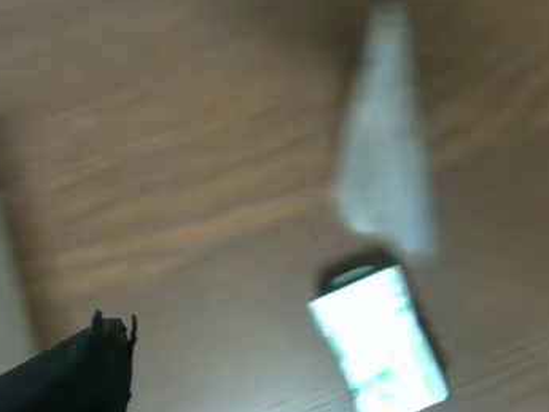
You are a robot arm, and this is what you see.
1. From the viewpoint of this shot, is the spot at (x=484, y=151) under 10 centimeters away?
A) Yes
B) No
B
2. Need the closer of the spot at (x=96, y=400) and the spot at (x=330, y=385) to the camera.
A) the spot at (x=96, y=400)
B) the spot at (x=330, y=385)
A
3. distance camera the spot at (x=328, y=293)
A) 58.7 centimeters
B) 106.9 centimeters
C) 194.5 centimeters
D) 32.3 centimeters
D
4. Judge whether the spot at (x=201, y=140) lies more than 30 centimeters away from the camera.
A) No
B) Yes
B
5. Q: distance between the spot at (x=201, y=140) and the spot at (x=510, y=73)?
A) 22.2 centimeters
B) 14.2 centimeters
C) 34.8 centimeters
A
